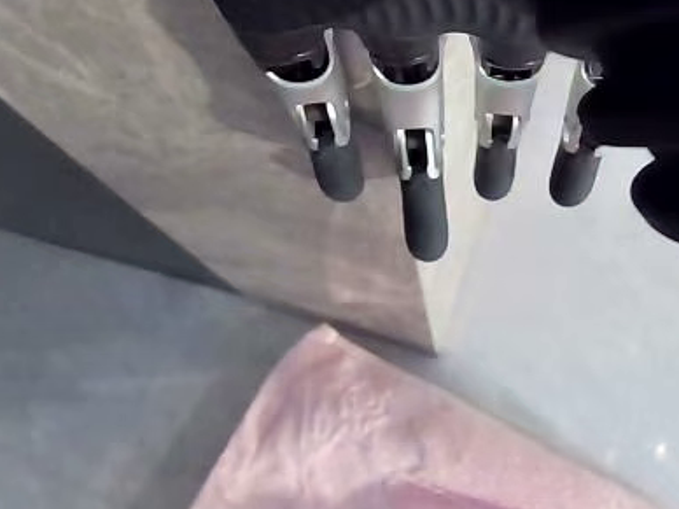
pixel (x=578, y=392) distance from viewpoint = 0.349 m.
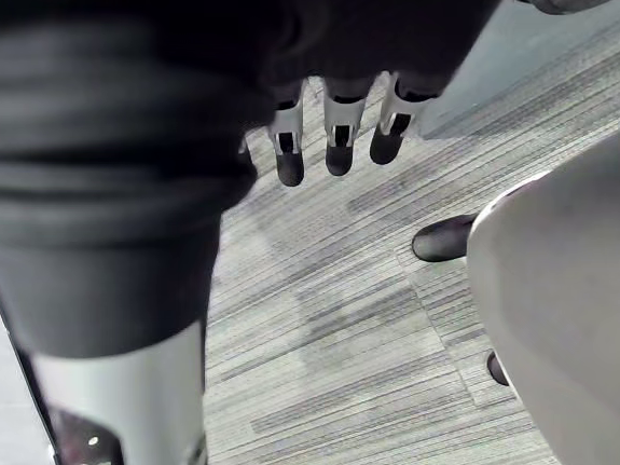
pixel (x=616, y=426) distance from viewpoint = 0.137 m.
